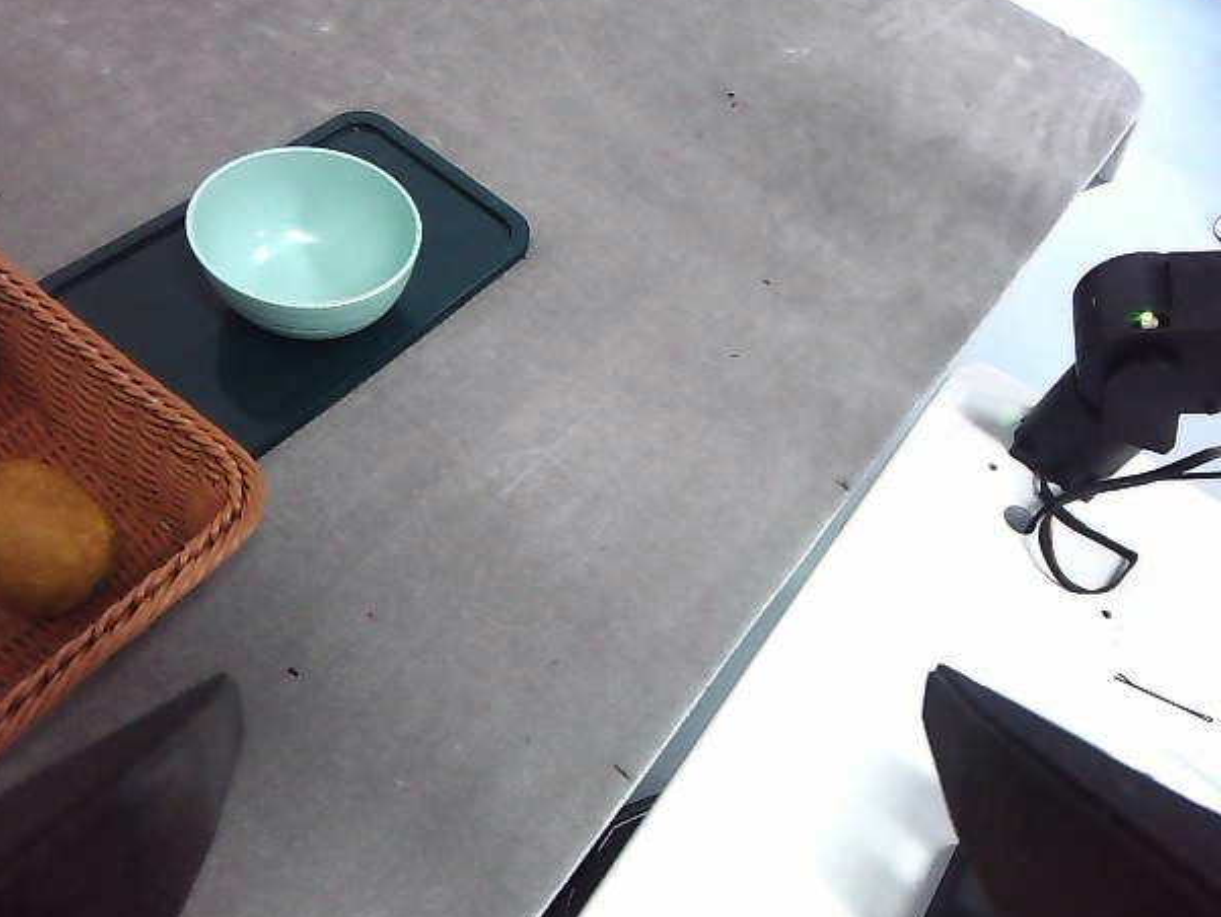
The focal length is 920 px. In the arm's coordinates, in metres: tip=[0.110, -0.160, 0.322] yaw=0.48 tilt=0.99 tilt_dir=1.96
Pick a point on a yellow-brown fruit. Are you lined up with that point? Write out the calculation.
Yellow-brown fruit: at (31, 536)
Spot straight below the gripper: below the picture
Offset right in the picture ≈ -0.197 m
Offset up in the picture ≈ 0.152 m
Picture right, in the arm's axes = (cos(yaw), sin(yaw)) = (cos(0.48), sin(0.48)) = (0.887, 0.462)
Picture up, in the arm's axes = (-sin(yaw), cos(yaw)) = (-0.462, 0.887)
Move = offset right * picture right + offset up * picture up = -0.197 * (0.887, 0.462) + 0.152 * (-0.462, 0.887) = (-0.245, 0.044) m
Target = tip + move = (0.110, -0.160) + (-0.245, 0.044) = (-0.135, -0.116) m
Length of the move = sqrt((-0.245)^2 + 0.044^2) = 0.249 m
Lined up (within 0.02 m)? 0.249 >= 0.02, so no
